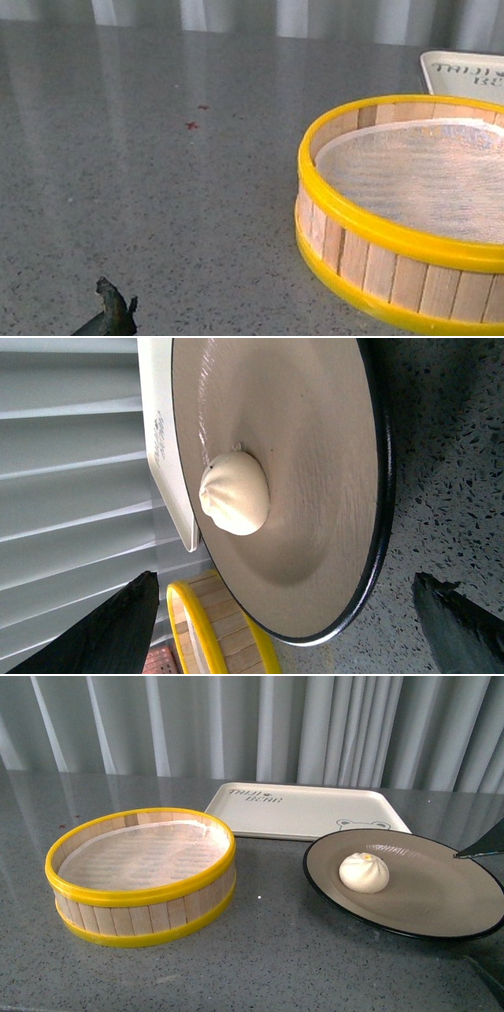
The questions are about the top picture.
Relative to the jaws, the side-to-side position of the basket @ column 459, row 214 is 10cm right.
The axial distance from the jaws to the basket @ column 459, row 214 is 25cm.
